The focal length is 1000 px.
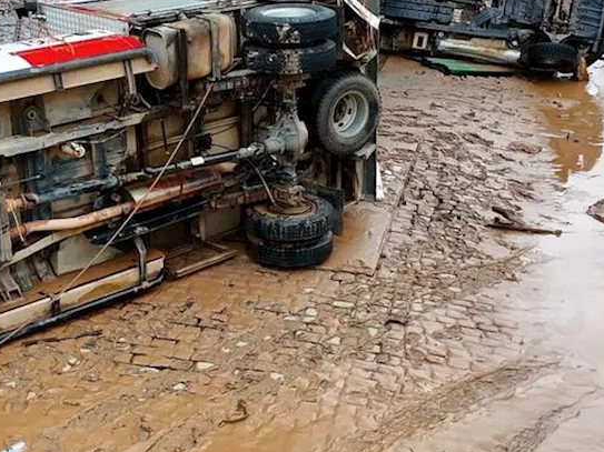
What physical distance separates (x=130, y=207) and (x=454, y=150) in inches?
212

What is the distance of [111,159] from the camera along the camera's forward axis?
24.2 feet

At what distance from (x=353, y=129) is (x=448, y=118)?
14.8 feet

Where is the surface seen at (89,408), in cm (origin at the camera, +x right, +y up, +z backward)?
(-130, -111, -602)

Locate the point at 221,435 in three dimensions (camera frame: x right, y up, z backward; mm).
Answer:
(-473, -1232, -5834)

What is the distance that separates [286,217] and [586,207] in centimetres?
361

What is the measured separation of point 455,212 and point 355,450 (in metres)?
4.34

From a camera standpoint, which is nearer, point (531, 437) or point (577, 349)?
point (531, 437)

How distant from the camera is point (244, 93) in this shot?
800cm

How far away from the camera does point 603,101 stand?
14493mm

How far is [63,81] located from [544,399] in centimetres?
381

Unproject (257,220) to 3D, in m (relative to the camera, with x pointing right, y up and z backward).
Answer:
(-0.36, 0.05, -8.03)

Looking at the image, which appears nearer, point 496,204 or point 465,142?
point 496,204

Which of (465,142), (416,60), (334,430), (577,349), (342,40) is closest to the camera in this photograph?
(334,430)

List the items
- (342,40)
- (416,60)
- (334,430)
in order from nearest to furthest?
(334,430)
(342,40)
(416,60)

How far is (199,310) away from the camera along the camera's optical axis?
24.2ft

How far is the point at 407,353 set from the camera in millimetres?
6906

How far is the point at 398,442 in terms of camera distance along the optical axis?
5860mm

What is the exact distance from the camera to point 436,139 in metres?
12.1

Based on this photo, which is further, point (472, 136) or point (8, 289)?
point (472, 136)

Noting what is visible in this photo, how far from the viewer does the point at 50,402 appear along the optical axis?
606 cm

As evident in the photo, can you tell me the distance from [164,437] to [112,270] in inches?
77.4

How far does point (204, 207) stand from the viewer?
26.1 ft
